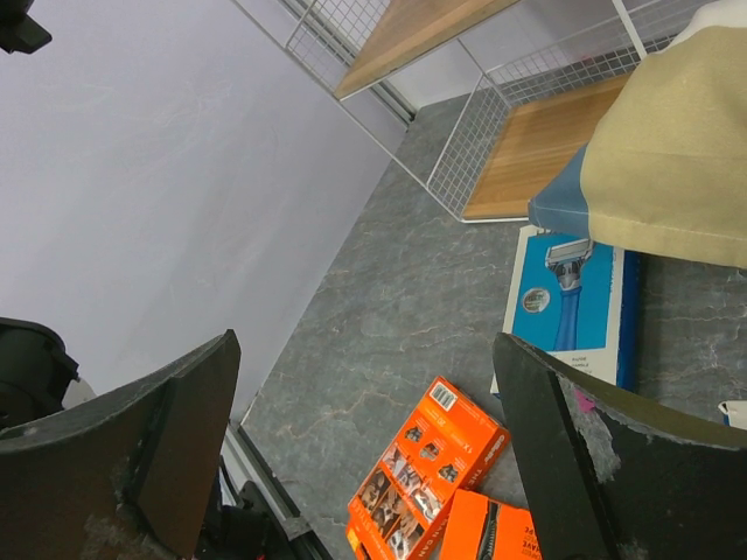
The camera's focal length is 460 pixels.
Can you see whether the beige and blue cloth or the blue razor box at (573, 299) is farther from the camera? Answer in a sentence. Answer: That would be the blue razor box.
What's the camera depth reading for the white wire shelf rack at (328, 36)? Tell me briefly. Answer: About 33.6 in.
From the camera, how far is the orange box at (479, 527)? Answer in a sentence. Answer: That's 14.7 in.
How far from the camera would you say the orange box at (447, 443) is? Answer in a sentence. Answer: I'd estimate 17.1 in.
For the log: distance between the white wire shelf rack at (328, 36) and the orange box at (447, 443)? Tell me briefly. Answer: Around 29.9 in, point to point.
